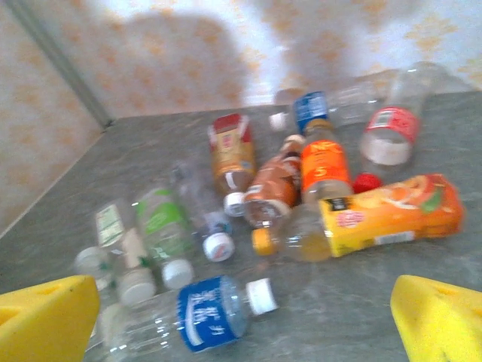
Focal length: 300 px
Query: Would the NumPy slice img[:, :img.shape[1] // 2] include the orange-label bottle seen at [324, 161]? Answer in JSON.
Result: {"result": "no"}
Query: If air were blown at the orange-label bottle seen at [324, 161] from the photo's middle outward, which way would the orange-label bottle seen at [324, 161] be pushed, right or left? Answer in JSON.
Result: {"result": "right"}
